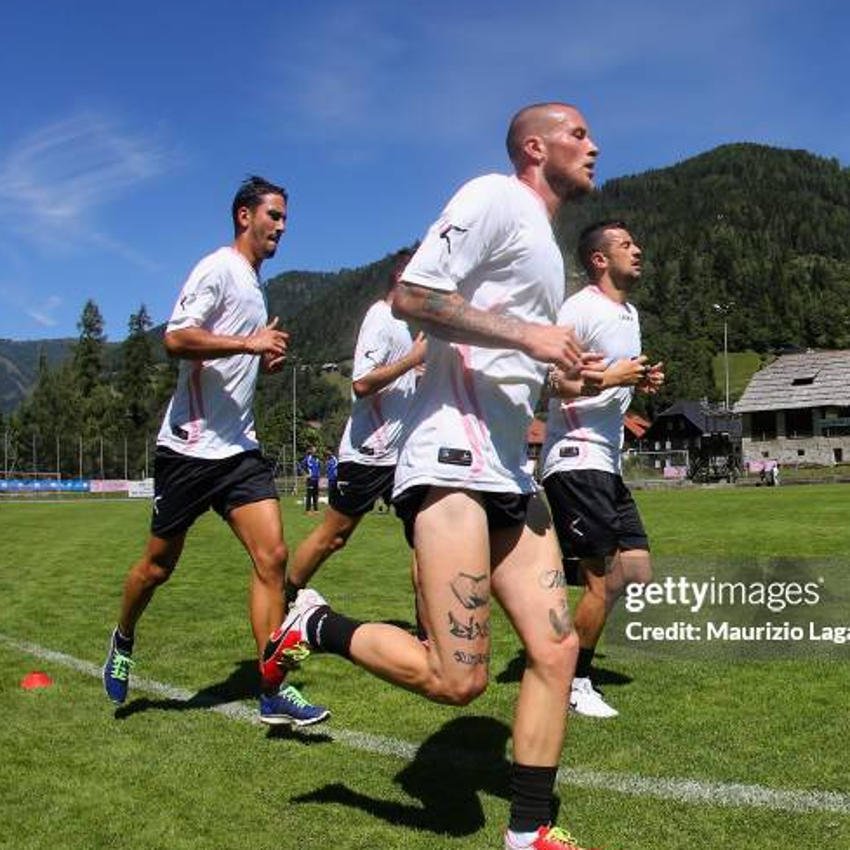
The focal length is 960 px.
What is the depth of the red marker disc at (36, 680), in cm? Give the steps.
Edge pixels: (20, 683), (51, 678)
Physical size ~ 19.3 cm
Apparent size = sqrt((51 - 20)**2 + (683 - 678)**2) = 31 px
Depth = focal length * physical size / apparent size = 960 * 19.3 / 31 = 597.7 cm
